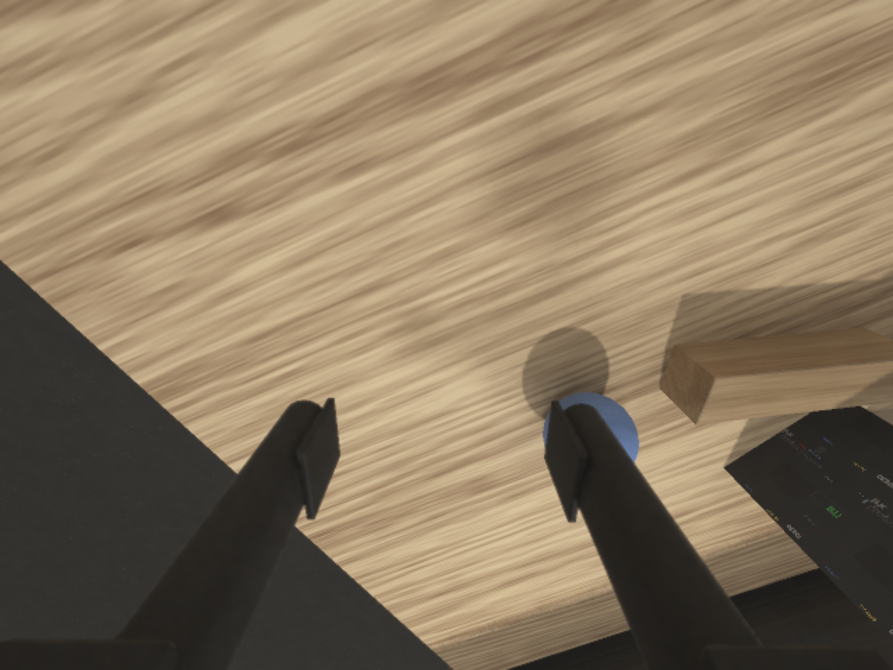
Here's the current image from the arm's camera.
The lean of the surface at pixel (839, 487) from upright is 0 degrees.
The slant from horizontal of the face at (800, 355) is 90 degrees.
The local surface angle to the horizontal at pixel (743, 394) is 0 degrees.
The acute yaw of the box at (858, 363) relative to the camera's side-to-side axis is 1 degree.
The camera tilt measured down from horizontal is 59 degrees.
